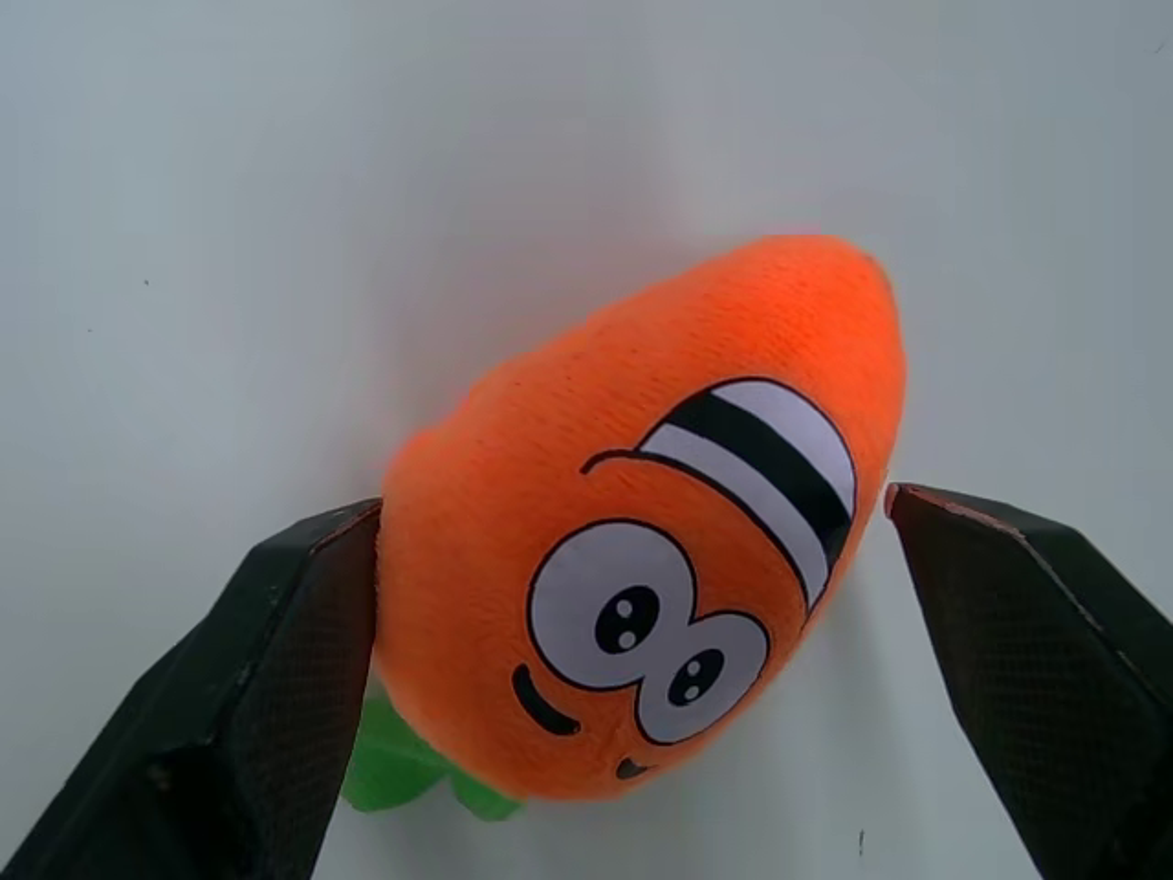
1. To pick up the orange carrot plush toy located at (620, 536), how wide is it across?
3.0 inches
